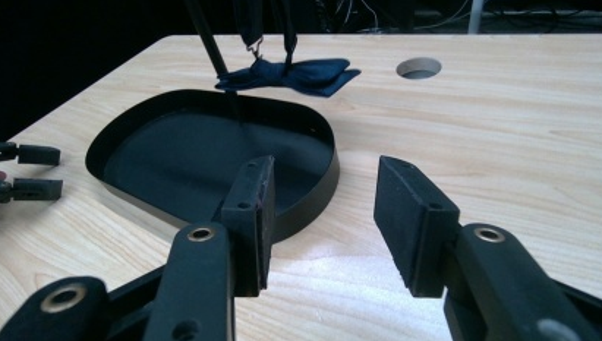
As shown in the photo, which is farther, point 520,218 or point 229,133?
point 229,133

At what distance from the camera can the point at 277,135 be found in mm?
333

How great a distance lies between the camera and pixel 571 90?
286mm

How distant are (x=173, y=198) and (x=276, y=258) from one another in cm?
13.1

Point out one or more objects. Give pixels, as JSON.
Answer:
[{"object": "bow tie", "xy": [295, 75]}]

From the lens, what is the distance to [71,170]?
1.275 ft

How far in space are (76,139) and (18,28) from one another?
0.668m

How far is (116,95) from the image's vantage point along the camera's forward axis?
0.514m

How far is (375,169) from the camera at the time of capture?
0.274 m

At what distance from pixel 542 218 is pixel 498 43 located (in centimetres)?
24.6

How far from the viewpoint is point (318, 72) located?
0.802ft

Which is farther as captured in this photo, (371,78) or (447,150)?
(371,78)

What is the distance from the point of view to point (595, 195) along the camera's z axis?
0.212m

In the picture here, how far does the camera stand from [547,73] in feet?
1.012

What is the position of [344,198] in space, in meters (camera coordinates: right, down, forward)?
(0.036, 0.023, 0.259)

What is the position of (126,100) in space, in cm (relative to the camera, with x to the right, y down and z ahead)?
(-27.2, -11.0, 49.3)

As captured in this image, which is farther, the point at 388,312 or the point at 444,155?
the point at 444,155

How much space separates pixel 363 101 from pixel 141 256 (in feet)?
0.864
